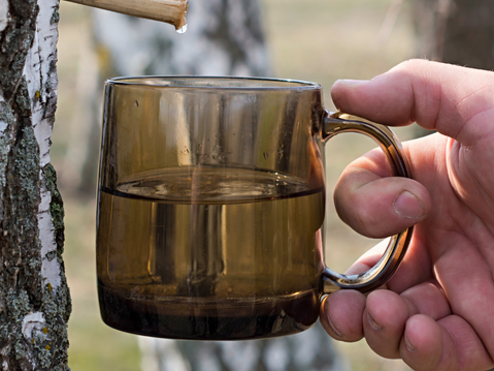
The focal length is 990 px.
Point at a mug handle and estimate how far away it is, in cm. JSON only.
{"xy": [398, 169], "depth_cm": 38.9}
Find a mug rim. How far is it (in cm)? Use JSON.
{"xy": [219, 79], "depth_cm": 38.0}
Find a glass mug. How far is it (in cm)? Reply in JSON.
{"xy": [221, 207], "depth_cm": 32.7}
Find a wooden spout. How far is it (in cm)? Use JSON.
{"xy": [127, 3], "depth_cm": 33.1}
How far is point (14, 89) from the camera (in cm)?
30.9
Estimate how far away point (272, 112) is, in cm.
33.6
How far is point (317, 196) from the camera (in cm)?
35.2
